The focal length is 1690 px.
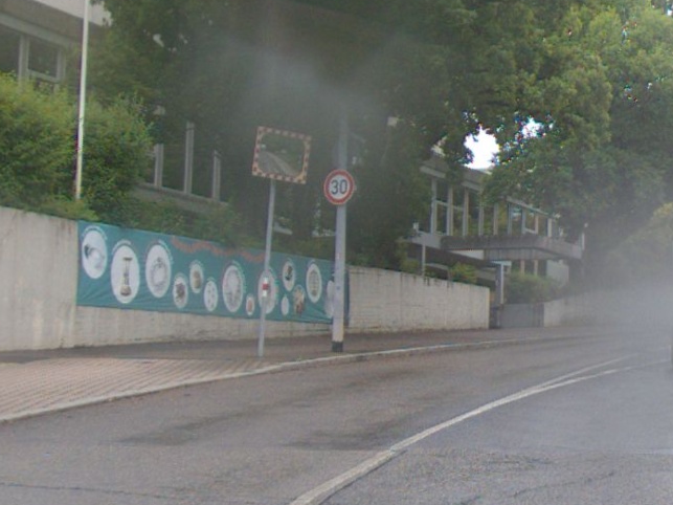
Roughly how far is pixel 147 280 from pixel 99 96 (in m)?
4.84

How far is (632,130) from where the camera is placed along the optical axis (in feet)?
200

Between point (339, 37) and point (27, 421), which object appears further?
point (339, 37)

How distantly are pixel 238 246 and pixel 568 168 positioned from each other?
2571 centimetres

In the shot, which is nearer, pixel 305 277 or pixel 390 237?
pixel 305 277

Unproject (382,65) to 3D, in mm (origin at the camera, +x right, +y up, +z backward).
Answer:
(909, 3528, -33676)

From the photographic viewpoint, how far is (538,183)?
63.8 metres

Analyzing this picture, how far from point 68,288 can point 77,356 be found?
3324 millimetres

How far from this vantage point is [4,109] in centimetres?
2887

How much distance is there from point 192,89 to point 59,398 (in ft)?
59.3

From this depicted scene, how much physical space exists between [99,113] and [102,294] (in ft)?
10.7

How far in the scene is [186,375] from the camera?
77.7ft

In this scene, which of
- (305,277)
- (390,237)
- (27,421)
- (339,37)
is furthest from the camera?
(390,237)

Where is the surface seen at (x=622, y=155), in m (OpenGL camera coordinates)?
(10.21, 3.31, -60.05)

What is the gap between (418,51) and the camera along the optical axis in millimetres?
34097

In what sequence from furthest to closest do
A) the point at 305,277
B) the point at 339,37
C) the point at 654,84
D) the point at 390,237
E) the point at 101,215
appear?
1. the point at 654,84
2. the point at 390,237
3. the point at 305,277
4. the point at 339,37
5. the point at 101,215

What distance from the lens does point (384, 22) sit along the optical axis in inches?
1326

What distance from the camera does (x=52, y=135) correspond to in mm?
30111

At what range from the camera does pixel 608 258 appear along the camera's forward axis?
67.8 meters

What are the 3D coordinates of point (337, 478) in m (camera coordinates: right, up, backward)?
(0.01, -1.56, -12.42)

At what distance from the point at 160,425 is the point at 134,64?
20517 mm

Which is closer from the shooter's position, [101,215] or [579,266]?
[101,215]

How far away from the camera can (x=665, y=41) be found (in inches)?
2373
